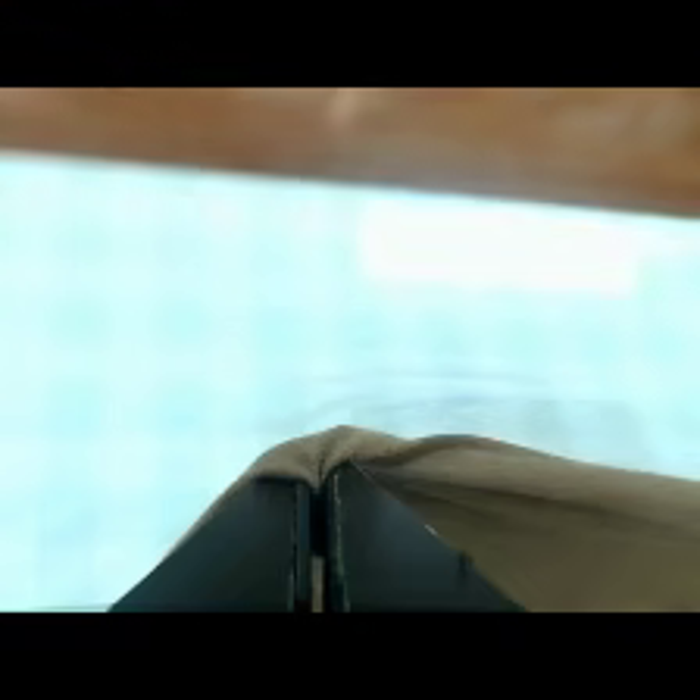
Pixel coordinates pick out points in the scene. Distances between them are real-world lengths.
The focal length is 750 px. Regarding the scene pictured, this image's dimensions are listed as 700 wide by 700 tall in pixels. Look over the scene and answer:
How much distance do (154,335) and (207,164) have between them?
0.595ft

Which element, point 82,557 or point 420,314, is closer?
point 82,557

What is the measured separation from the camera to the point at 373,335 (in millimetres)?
626

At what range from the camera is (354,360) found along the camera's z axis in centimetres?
61.2

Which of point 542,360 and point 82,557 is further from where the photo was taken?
point 542,360

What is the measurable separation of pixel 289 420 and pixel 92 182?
0.848 ft

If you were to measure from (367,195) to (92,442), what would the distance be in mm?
334

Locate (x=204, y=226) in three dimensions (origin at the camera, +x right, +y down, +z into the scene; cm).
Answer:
(-10.2, -11.4, 63.1)

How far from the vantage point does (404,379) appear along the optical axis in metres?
0.618

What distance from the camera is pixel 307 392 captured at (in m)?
0.591

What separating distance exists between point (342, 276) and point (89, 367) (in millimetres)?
223

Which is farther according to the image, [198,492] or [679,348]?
[679,348]

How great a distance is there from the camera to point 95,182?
2.043ft

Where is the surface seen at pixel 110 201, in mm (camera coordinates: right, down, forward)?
(-177, -132, 618)

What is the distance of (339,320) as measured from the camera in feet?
2.041

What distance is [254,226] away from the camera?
0.644m

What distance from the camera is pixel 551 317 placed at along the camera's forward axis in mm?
685

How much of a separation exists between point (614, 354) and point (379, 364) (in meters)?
0.228

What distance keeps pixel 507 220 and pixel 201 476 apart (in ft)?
1.274

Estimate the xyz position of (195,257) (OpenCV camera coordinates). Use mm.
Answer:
(-107, -85, 614)

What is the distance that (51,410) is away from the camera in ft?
1.742
